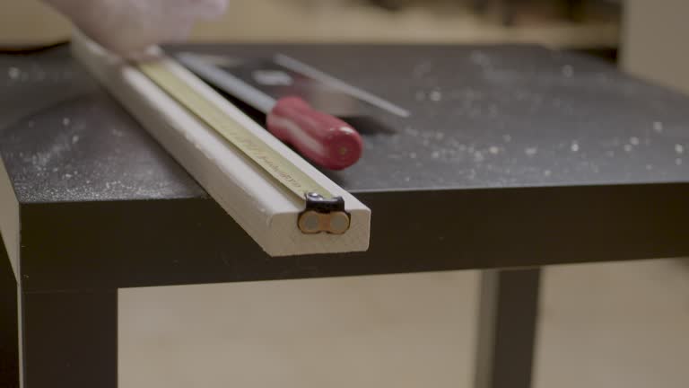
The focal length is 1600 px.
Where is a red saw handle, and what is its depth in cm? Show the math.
Pixel: (315, 134)
Edges: (272, 110), (359, 157)
Apparent span = √((359 − 272)² + (157 − 110)²) = 99 px
Real span ≈ 5.9 cm
Depth = focal length × real span / apparent span = 1600 × 5.9 / 99 = 95.4 cm
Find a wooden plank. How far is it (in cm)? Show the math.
Pixel: (225, 162)
Edges: (74, 43), (360, 251)
Apparent span = √((360 − 74)² + (251 − 43)²) = 354 px
Real span ≈ 19.5 cm
Depth = focal length × real span / apparent span = 1600 × 19.5 / 354 = 88.1 cm
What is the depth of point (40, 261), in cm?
86.1
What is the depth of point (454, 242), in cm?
93.8
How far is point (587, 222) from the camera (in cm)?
95.9
